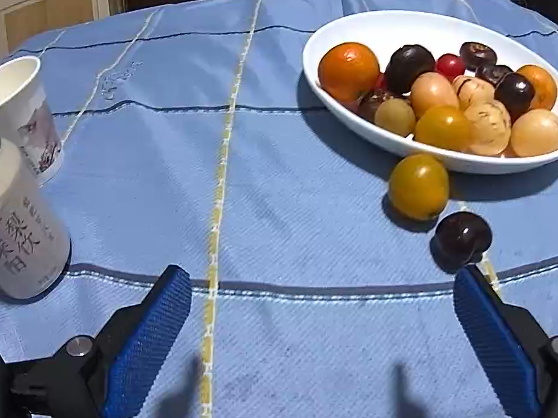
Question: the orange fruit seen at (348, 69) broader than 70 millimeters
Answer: No

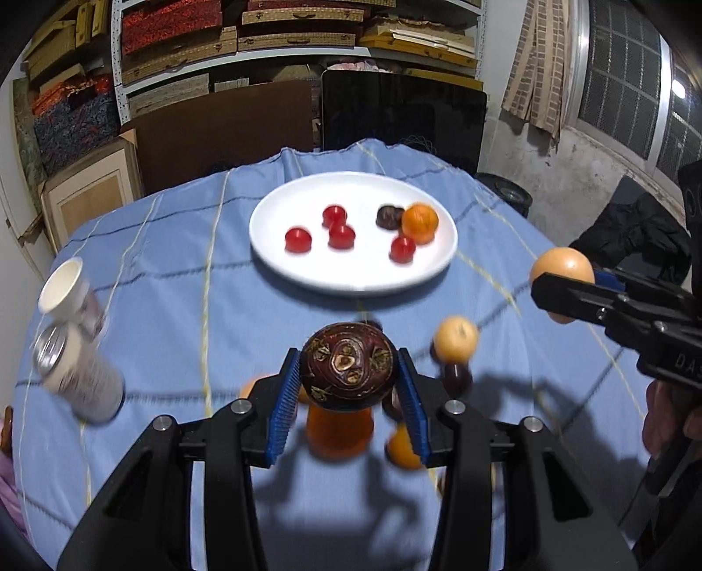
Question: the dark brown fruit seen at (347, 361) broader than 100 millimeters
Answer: No

